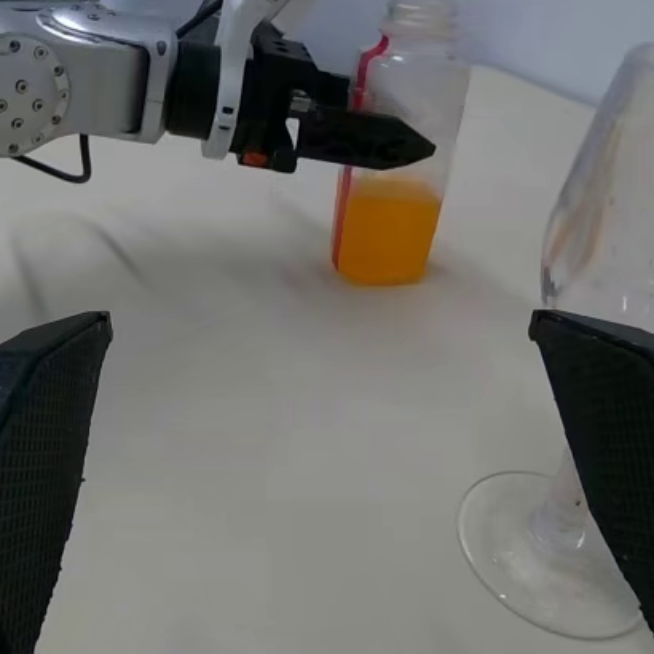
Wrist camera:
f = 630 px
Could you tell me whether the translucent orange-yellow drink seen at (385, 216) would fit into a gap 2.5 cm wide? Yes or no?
no
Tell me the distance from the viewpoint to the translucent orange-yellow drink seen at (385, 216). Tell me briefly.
35.1 cm.
